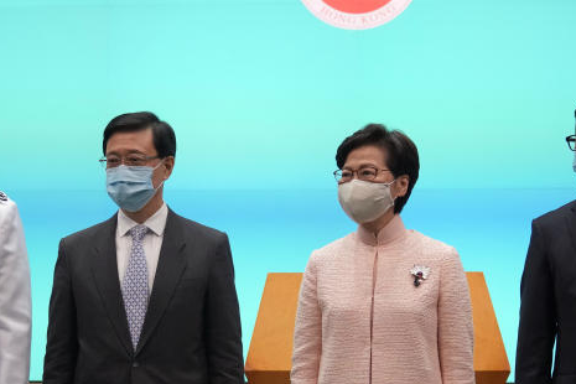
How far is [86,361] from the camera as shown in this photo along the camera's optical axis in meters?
2.65

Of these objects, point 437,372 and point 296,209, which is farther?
point 296,209

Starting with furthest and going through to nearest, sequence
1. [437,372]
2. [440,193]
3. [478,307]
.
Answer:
[440,193]
[478,307]
[437,372]

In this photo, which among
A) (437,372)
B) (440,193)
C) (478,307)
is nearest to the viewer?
(437,372)

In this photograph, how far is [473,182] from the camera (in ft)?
17.4

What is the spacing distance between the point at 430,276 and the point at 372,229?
0.70ft

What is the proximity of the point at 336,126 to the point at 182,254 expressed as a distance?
107 inches

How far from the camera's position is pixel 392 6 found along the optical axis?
5365 mm

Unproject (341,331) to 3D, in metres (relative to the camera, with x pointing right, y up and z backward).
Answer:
(0.13, -0.35, -2.54)

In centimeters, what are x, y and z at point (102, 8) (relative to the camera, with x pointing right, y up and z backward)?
(-100, 99, -544)

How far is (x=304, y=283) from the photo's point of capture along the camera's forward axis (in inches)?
106

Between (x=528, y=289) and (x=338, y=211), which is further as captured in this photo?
(x=338, y=211)

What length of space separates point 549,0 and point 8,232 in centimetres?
353

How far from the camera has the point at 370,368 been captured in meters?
2.52

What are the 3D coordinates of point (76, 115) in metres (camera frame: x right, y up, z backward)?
(-1.14, 0.41, -5.40)

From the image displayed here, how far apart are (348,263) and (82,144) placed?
10.1 ft

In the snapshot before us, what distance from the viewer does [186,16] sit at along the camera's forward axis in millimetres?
5432

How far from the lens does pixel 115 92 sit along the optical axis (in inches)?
213

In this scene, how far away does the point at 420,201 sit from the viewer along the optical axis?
5.32m

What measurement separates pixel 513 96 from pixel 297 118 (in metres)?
1.13

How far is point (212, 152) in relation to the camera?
17.7 feet

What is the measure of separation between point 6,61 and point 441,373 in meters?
3.64
